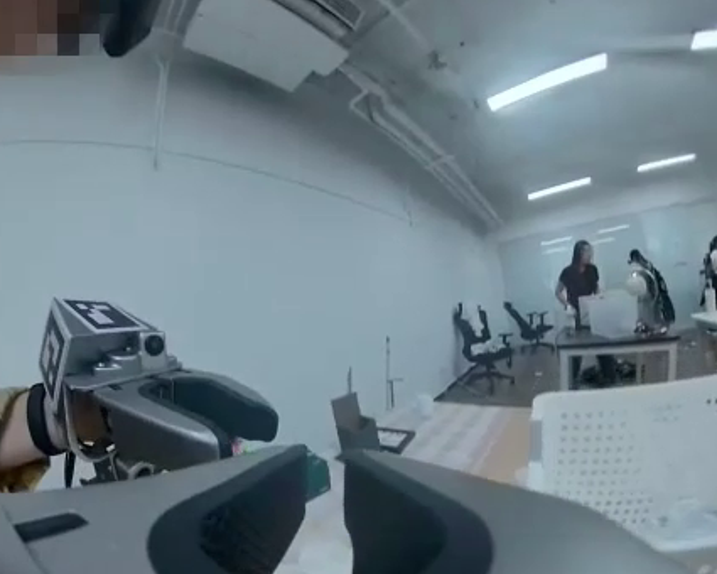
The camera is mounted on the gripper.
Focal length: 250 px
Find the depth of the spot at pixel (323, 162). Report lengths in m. 1.990m
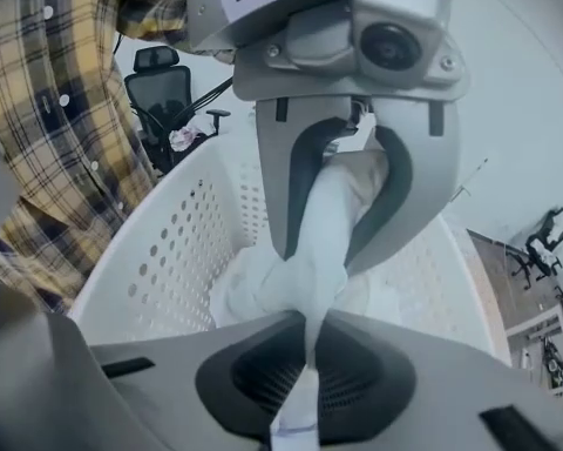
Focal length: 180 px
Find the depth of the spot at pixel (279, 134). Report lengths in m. 0.087m
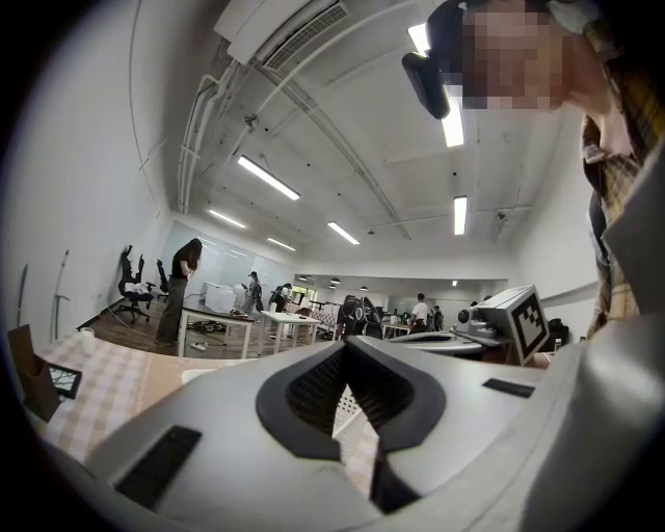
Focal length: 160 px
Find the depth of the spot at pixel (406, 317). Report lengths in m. 4.740m
